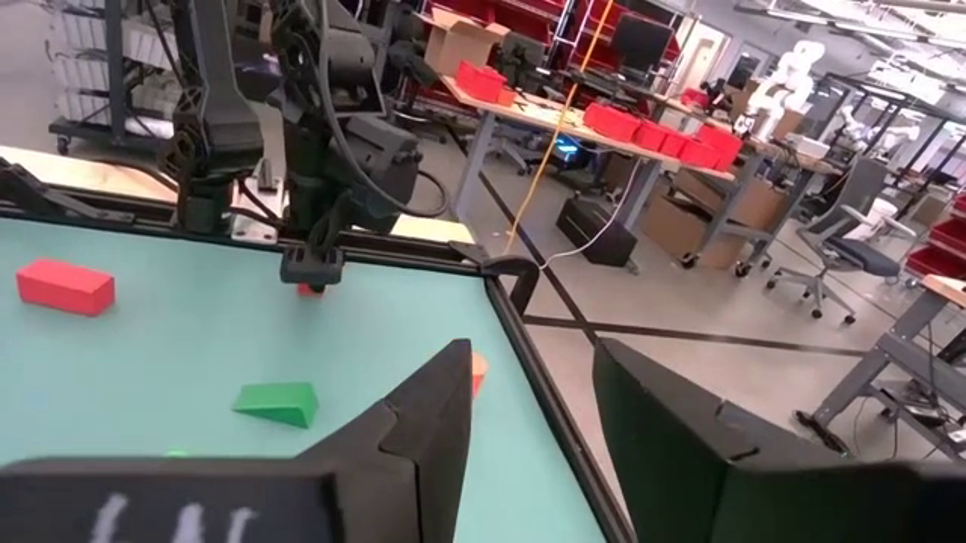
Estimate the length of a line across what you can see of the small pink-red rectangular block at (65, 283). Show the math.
Actual span ≈ 3.8 cm
Edge pixels: (60, 308), (70, 264)
Span in the image = √((70 − 60)² + (308 − 264)²) = 45 px
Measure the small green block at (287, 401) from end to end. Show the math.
Actual span ≈ 6.4 cm
Edge pixels: (241, 390), (316, 408)
Span in the image = √((316 − 241)² + (408 − 390)²) = 77 px
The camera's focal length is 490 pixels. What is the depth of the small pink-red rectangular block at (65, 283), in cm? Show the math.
Depth = focal length × actual span / span in the image = 490 × 3.8 / 45 = 41.4 cm
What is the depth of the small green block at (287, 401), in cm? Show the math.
Depth = focal length × actual span / span in the image = 490 × 6.4 / 77 = 40.7 cm
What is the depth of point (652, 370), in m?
0.09
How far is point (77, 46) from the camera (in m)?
1.97
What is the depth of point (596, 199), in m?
3.56
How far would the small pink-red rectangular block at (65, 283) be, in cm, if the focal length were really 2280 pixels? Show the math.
Depth = focal length × actual span / span in the image = 2280 × 3.8 / 45 = 192.5 cm
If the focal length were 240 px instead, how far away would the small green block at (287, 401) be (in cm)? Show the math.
Depth = focal length × actual span / span in the image = 240 × 6.4 / 77 = 19.9 cm
